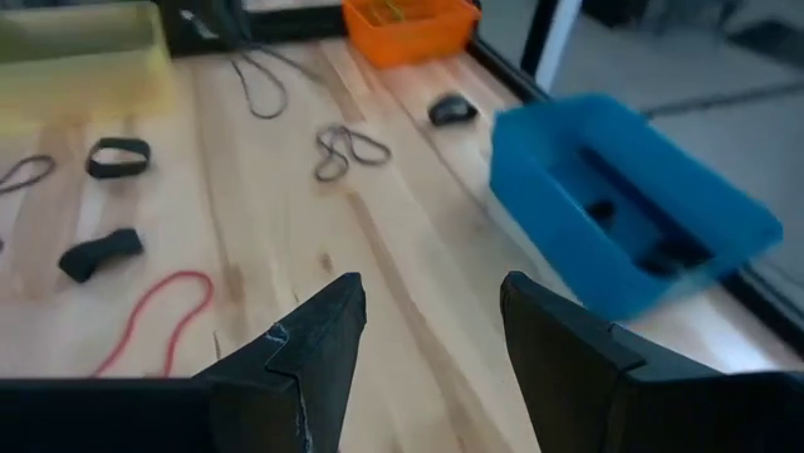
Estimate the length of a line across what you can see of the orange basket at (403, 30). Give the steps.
True size ≈ 15.6 cm
Opposite edges: (349, 33), (470, 33)
Size in pixels = 470 − 349 = 121 px
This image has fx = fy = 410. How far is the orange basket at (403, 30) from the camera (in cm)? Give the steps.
Depth = focal length × true size / size in pixels = 410 × 15.6 / 121 = 52.9 cm
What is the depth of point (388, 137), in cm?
41.7
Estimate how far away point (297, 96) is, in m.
0.458
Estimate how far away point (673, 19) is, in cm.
276.2
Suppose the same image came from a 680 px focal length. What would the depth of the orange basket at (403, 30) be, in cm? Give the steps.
Depth = focal length × true size / size in pixels = 680 × 15.6 / 121 = 87.7 cm
